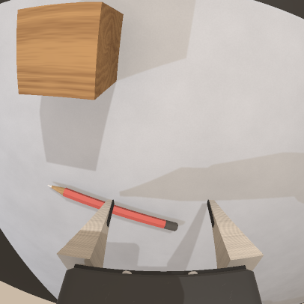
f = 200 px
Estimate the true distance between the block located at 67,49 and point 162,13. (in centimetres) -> 5.8
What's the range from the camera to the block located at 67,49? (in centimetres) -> 7.0
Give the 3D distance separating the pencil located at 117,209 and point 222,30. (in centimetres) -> 15.2
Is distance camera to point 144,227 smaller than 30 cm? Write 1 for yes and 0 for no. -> 1
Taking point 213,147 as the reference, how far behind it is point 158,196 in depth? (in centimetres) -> 2.6
